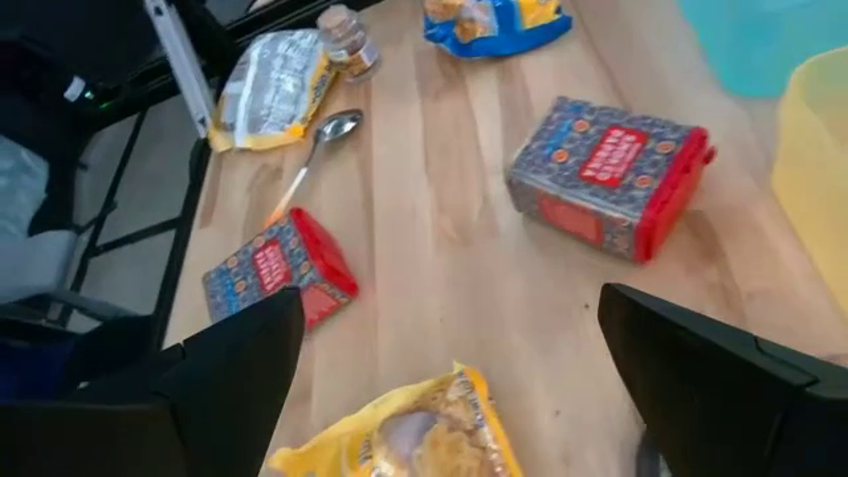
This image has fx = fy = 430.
Operator: Is the red spice tin at (604, 171) less or more of a hazard to an arm working on the left side of the view than to one on the right?
Robot: Less
Operator: Hit the red spice tin at (604, 171) from its left side, as seen in the image: would it move toward the picture's middle?
Robot: No
